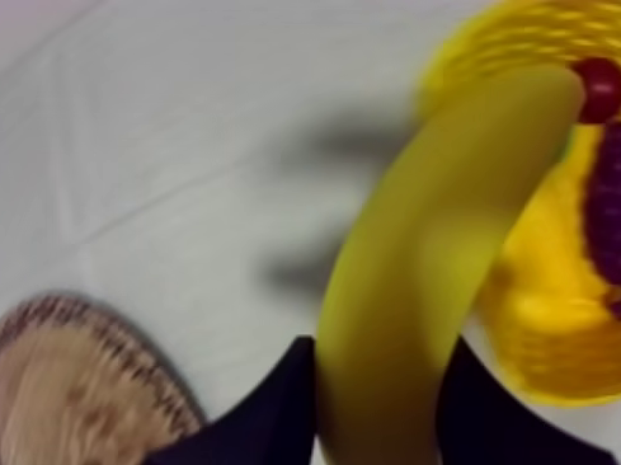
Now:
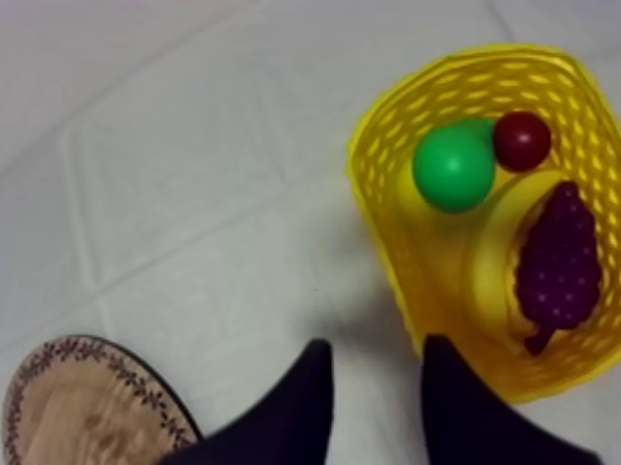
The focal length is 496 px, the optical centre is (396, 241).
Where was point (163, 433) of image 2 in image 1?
[157, 414]
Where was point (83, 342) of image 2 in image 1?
[62, 305]
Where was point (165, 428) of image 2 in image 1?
[160, 408]
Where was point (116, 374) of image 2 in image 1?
[101, 342]
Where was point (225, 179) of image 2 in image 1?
[235, 110]
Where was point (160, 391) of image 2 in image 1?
[153, 364]
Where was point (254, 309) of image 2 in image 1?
[270, 268]
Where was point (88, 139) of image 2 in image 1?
[66, 61]
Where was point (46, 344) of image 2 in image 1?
[21, 306]
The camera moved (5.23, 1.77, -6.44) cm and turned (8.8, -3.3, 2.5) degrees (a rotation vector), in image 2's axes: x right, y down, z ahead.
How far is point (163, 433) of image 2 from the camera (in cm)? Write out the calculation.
Match in image 1: (157, 414)
Lens distortion: too large to triangulate
Depth ≈ 38.7 cm
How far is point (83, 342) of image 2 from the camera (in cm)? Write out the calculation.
Match in image 1: (62, 305)
Lens distortion: too large to triangulate
Depth ≈ 40.4 cm
